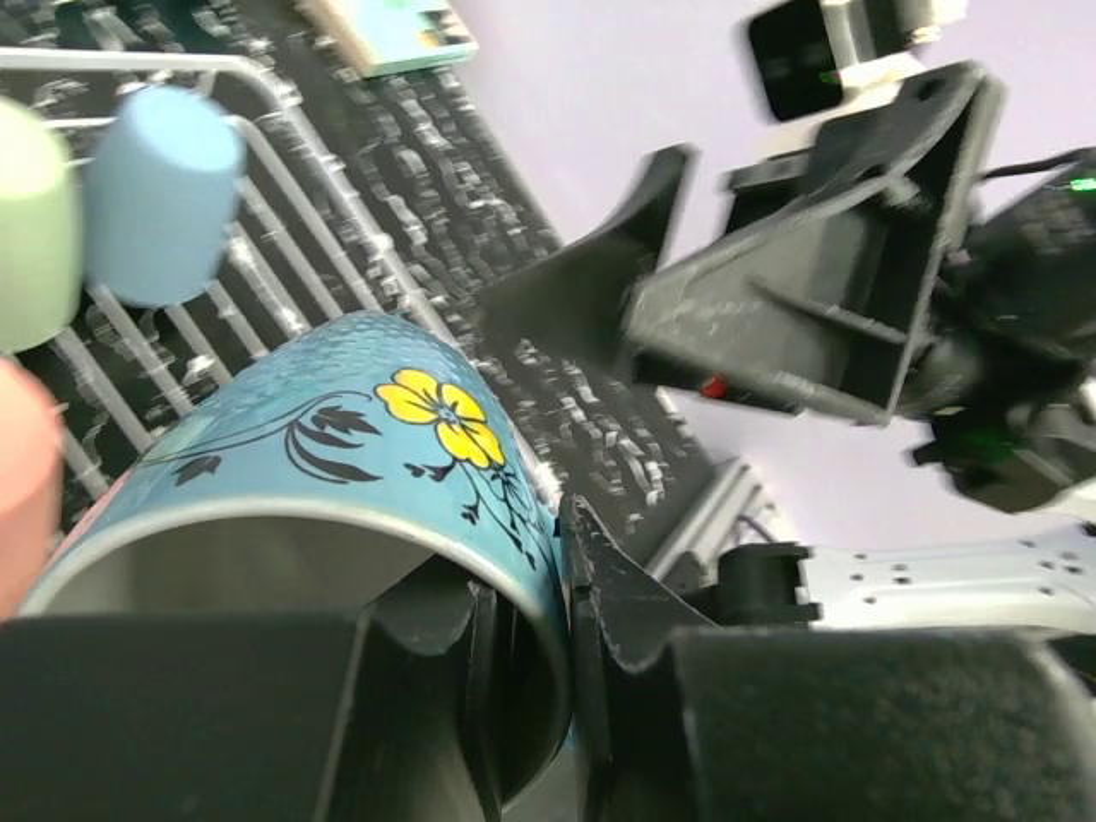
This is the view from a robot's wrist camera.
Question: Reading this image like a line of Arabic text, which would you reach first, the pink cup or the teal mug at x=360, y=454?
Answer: the teal mug

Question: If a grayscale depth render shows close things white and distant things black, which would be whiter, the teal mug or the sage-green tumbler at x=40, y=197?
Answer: the teal mug

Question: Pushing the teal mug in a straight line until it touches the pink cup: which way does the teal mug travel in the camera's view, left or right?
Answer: left

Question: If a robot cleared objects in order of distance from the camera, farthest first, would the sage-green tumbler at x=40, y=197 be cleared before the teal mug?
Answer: yes

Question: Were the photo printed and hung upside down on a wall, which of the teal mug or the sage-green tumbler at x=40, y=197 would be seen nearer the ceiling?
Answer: the teal mug

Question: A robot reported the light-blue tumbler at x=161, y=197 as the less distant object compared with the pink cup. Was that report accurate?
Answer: no

